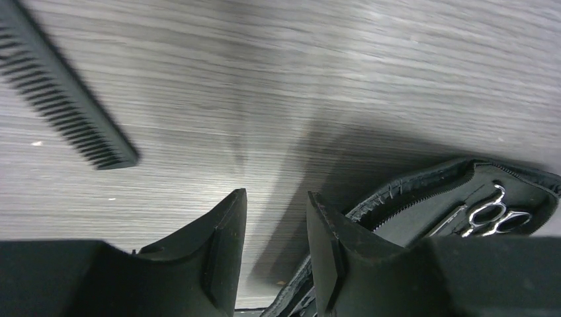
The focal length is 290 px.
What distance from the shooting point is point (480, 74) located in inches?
5.20

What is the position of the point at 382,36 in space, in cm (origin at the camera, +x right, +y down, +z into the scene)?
(4.1, -4.9, 11.3)

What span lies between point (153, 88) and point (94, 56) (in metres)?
0.022

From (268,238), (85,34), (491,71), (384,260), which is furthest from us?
(268,238)

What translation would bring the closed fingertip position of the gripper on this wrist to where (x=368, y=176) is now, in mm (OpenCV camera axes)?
(56, -8, 24)

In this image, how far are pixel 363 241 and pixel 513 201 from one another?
0.188m

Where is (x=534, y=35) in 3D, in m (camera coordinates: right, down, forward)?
(0.109, -0.053, 0.122)

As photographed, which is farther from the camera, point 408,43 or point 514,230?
point 514,230

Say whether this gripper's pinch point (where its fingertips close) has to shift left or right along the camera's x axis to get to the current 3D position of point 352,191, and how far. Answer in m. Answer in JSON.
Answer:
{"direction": "right", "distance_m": 0.049}

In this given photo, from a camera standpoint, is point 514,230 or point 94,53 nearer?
point 94,53

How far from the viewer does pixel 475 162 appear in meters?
0.171

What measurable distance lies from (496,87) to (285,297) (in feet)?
0.675

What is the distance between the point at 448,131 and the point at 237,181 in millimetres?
120

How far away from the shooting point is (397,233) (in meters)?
0.186

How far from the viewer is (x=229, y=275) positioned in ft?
0.310

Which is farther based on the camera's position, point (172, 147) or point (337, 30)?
point (172, 147)

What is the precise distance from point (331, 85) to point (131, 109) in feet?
0.285

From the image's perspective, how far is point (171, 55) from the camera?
0.353 ft

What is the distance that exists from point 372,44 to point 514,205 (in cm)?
17.7

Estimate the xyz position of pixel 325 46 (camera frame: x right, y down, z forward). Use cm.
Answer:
(1.8, -4.5, 11.3)

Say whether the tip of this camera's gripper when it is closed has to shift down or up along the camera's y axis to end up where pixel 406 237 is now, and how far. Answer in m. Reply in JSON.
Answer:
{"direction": "down", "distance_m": 0.035}

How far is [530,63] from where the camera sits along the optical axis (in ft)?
0.431

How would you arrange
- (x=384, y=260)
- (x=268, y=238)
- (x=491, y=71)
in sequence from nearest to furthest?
(x=384, y=260) → (x=491, y=71) → (x=268, y=238)

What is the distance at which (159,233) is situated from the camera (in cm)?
18.7

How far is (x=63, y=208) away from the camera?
0.158m

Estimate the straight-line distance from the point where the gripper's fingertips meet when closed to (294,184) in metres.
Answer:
0.024

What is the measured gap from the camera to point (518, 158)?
181mm
